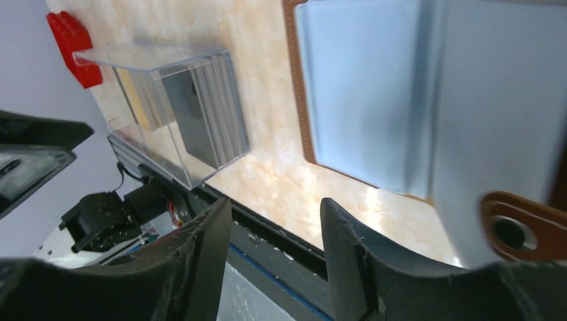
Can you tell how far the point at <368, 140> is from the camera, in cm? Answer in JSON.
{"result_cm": 15.0}
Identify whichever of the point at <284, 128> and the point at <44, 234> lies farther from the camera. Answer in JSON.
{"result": "point at <44, 234>"}
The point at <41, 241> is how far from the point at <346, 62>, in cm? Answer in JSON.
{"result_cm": 84.7}
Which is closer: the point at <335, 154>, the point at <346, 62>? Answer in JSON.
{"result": "point at <346, 62>"}
